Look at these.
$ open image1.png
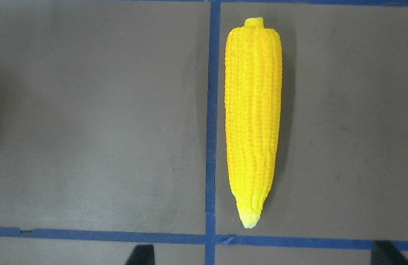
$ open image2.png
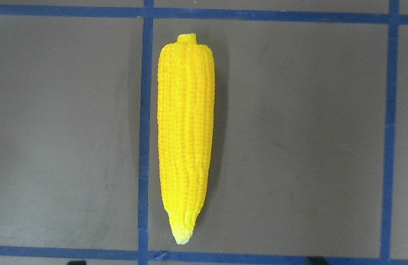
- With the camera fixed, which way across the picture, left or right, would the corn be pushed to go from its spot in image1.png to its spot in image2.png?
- Left.
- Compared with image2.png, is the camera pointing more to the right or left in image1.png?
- Left.
